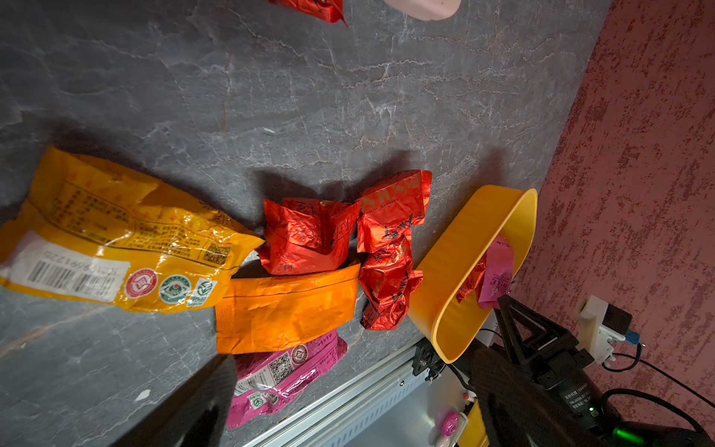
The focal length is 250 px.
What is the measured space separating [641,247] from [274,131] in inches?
27.98

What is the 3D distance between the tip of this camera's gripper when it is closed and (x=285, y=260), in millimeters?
96

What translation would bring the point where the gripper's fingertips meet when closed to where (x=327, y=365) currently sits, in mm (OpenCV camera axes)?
(-25, 72, 133)

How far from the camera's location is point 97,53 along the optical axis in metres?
0.113

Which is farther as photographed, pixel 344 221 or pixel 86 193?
pixel 344 221

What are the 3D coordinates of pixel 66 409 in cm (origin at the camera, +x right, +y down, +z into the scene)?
(-17.3, 10.6, 15.0)

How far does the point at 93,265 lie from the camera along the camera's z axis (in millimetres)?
110

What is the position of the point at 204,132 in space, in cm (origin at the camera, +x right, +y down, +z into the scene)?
(-8.8, -4.9, 14.7)

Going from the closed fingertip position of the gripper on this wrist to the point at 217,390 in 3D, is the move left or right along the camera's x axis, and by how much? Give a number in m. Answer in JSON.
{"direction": "left", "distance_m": 0.046}

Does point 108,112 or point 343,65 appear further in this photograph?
point 343,65

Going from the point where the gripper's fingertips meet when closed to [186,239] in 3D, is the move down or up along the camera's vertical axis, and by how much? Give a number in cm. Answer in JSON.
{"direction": "up", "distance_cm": 4.1}

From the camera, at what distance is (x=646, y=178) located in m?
0.481

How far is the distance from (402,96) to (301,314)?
19.9 centimetres

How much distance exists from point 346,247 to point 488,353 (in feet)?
0.479

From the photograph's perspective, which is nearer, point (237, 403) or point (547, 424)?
point (547, 424)

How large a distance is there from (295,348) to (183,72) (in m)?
0.198

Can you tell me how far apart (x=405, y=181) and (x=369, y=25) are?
4.66 inches

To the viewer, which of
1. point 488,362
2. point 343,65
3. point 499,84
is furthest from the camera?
point 499,84

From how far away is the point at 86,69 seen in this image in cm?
11.2

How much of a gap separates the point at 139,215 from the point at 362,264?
193 mm

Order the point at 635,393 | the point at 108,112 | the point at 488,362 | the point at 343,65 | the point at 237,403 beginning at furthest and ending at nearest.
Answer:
the point at 635,393, the point at 237,403, the point at 343,65, the point at 108,112, the point at 488,362

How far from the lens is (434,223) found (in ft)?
1.100

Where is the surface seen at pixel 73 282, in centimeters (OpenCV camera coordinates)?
(-12.2, 2.5, 10.9)

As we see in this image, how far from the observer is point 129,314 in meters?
0.154

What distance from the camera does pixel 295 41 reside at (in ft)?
0.525

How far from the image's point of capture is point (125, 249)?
11.8cm

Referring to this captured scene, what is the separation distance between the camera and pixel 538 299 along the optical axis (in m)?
0.643
